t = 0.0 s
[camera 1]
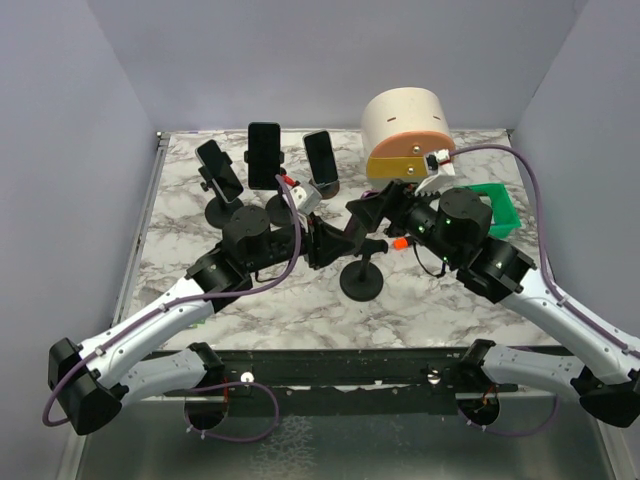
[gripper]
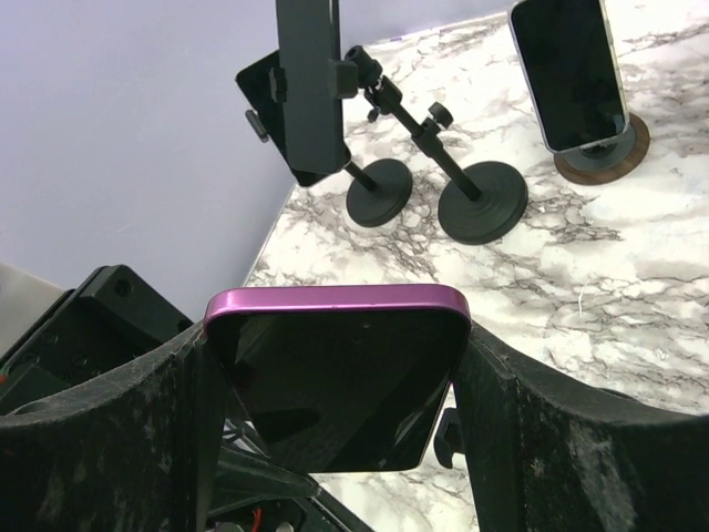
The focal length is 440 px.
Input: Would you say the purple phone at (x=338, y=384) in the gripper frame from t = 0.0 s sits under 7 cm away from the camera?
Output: No.
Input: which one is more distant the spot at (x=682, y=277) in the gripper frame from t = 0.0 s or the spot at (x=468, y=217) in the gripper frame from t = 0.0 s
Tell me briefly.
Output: Probably the spot at (x=468, y=217) in the gripper frame from t = 0.0 s.
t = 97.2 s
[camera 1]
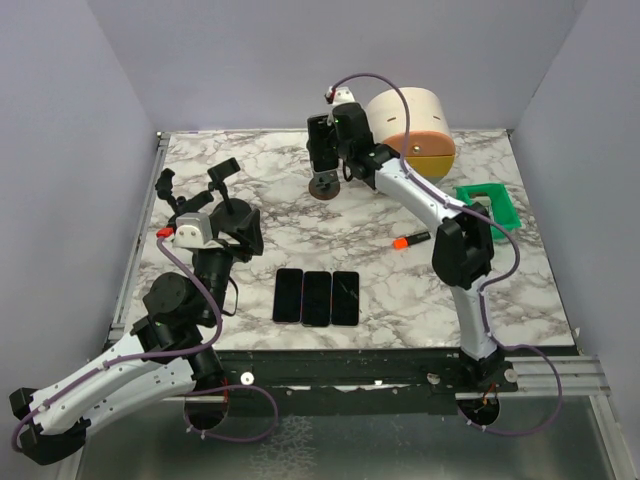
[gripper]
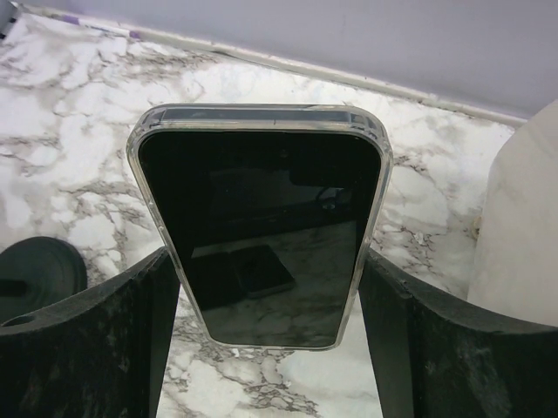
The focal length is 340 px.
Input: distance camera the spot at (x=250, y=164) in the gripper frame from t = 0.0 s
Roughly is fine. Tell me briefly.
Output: Roughly 80 cm from the viewpoint.
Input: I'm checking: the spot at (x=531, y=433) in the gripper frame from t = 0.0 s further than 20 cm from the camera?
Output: No.
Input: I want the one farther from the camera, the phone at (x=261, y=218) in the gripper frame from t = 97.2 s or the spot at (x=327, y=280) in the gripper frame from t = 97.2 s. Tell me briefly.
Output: The spot at (x=327, y=280) in the gripper frame from t = 97.2 s, it's more distant.
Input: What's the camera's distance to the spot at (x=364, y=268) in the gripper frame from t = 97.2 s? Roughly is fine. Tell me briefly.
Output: 13 cm or so.
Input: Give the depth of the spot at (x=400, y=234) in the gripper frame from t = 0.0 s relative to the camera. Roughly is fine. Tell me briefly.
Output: It's roughly 61 cm from the lens.
